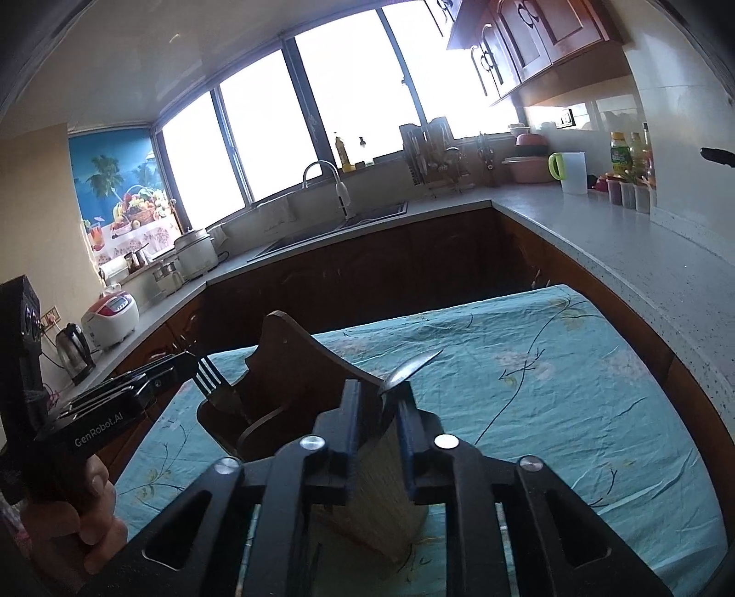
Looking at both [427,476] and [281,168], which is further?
[281,168]

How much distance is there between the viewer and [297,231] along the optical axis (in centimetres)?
167.0

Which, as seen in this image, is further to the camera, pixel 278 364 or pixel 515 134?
pixel 515 134

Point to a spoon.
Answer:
(409, 365)

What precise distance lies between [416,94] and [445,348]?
1.703 meters

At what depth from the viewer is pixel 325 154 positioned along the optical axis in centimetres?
159.0

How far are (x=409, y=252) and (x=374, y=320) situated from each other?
35.4cm

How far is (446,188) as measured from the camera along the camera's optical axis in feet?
4.300

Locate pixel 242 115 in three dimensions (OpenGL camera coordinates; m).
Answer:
(-0.934, 1.431, -1.492)

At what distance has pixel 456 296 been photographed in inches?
46.01

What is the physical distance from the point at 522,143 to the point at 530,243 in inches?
33.58

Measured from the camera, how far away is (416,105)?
4.489ft

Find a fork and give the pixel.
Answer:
(212, 372)

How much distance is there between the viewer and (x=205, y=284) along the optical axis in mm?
1300

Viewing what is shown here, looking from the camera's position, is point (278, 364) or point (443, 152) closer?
point (278, 364)

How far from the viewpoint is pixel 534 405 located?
0.806 feet

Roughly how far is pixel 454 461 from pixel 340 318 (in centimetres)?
125.5

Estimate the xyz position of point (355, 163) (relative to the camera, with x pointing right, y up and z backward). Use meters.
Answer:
(-0.103, 0.892, -1.491)

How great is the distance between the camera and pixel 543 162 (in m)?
1.013
